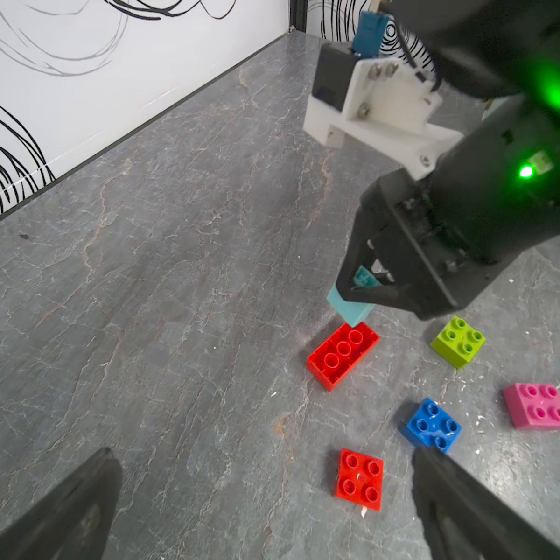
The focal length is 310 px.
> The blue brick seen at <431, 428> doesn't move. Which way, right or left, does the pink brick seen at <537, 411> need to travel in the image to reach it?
Left
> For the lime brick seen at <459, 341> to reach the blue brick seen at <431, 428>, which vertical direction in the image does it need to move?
Down
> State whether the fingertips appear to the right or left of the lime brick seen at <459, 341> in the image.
Left
